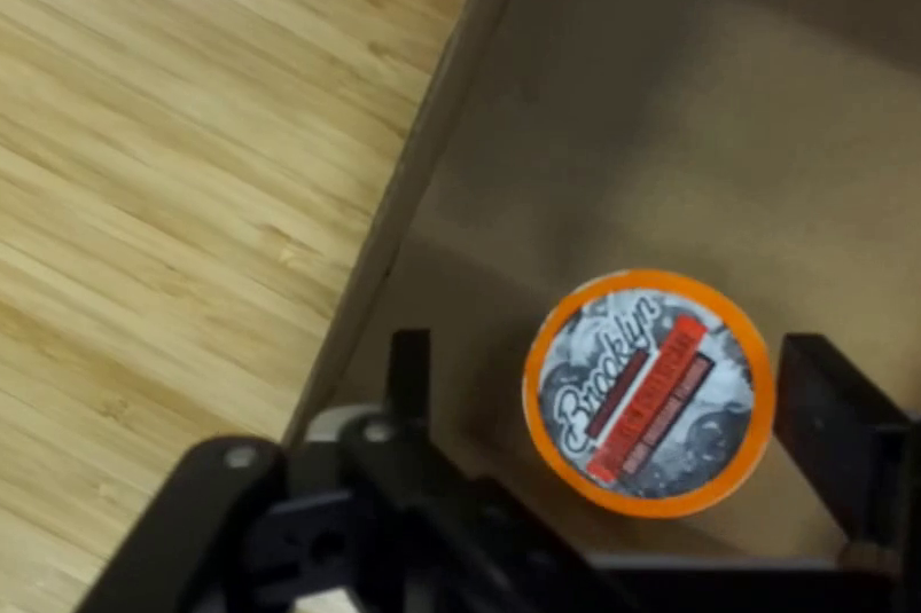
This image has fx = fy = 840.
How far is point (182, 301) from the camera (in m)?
0.22
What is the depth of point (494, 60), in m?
0.21
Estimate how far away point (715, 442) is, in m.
0.17
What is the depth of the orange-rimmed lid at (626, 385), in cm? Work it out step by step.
Physical size ≈ 5.0 cm
Edge pixels: (530, 351), (768, 436)
Size in pixels = sqrt((768 - 530)^2 + (436 - 351)^2) = 253 px
Distance from the camera = focal length * physical size / size in pixels = 840 * 5.0 / 253 = 16.6 cm
